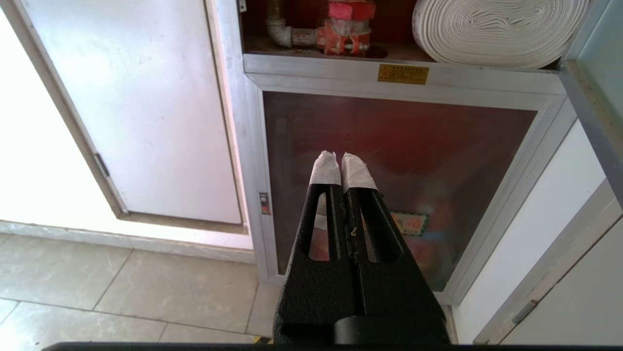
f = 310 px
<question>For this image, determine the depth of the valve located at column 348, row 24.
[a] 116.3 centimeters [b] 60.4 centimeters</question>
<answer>b</answer>
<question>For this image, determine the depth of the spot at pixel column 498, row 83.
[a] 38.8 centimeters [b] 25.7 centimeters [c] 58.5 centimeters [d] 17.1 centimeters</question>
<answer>c</answer>
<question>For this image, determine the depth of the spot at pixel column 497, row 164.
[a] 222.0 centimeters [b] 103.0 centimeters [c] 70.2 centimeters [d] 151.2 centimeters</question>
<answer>c</answer>
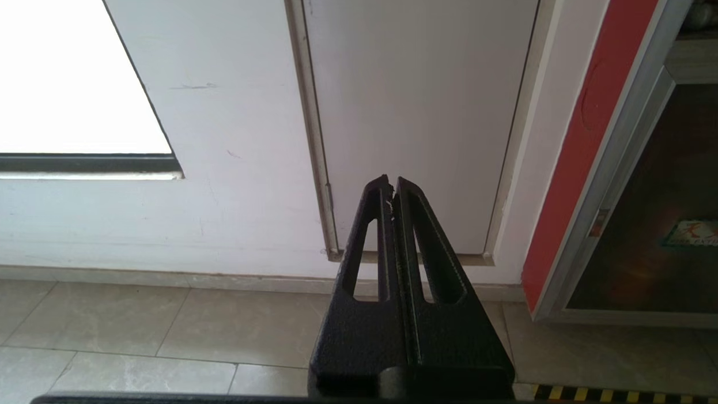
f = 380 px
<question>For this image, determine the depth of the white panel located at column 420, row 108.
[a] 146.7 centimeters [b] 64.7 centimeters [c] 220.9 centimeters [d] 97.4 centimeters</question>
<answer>d</answer>
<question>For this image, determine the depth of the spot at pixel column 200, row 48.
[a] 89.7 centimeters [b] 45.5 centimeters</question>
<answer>a</answer>
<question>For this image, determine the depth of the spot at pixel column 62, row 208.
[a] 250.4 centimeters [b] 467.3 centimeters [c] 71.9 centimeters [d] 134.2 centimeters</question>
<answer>d</answer>
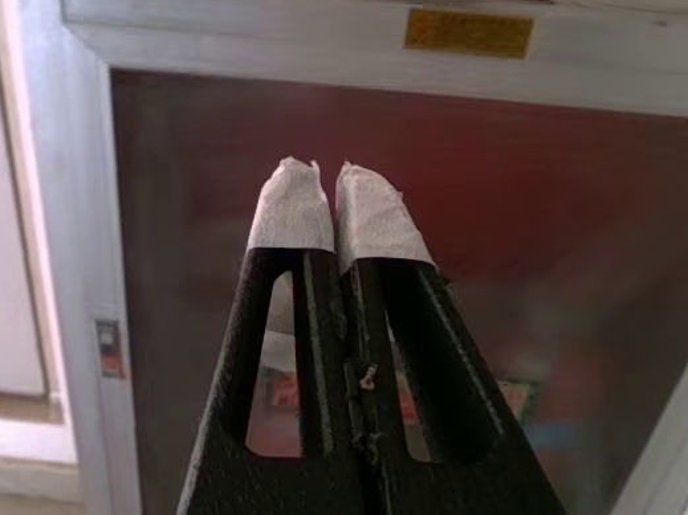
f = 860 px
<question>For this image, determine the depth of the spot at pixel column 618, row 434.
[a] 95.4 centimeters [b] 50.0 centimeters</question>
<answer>a</answer>
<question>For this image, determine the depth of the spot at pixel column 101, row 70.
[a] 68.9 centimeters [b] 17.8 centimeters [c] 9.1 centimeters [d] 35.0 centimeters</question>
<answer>a</answer>
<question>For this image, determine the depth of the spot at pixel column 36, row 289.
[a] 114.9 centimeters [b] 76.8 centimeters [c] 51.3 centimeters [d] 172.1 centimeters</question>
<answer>a</answer>
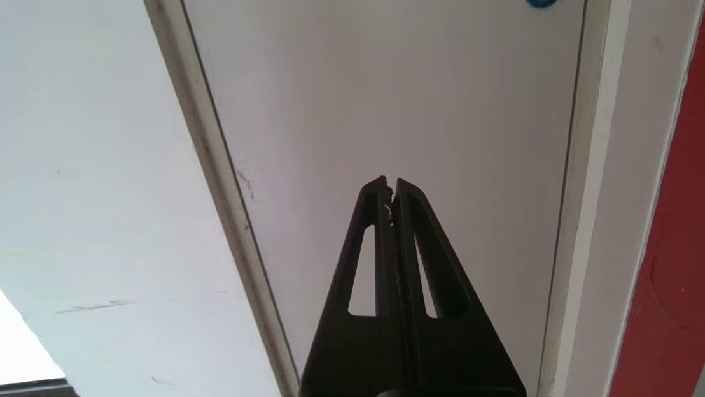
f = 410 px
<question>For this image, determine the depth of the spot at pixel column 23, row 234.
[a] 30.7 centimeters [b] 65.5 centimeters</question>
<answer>b</answer>
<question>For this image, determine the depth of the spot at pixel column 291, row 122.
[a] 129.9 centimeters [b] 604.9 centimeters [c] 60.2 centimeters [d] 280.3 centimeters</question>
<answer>c</answer>
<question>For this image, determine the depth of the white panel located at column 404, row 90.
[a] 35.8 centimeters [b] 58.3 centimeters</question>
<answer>b</answer>
